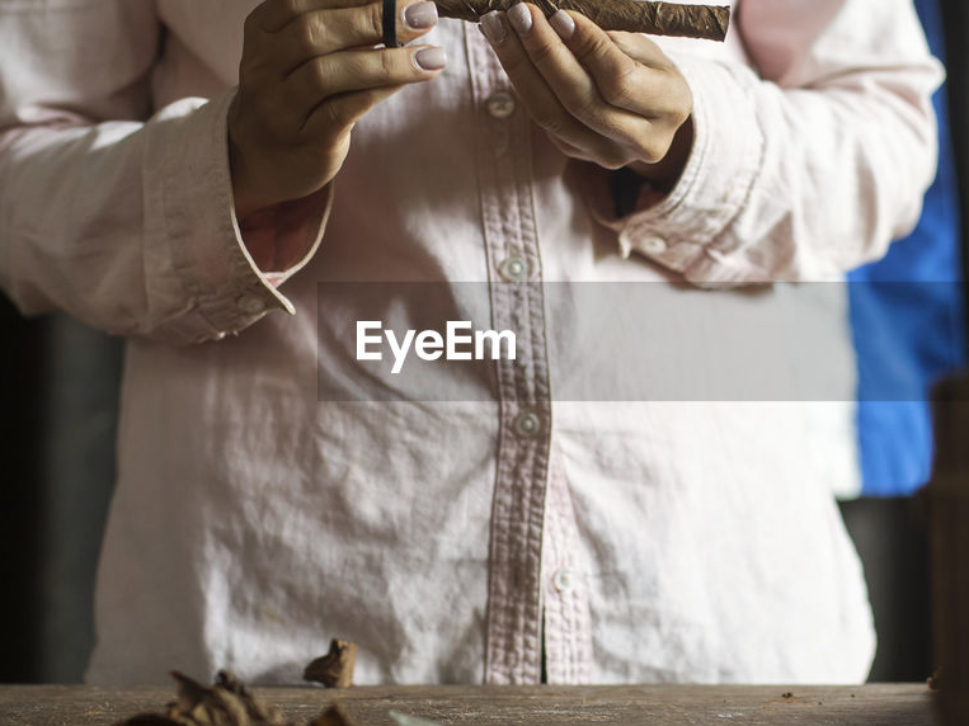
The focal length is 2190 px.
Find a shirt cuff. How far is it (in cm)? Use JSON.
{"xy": [220, 232], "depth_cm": 109.8}
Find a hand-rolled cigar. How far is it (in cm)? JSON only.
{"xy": [584, 6], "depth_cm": 103.9}
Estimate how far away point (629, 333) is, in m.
1.17
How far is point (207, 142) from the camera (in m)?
1.09
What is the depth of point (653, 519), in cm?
116.0
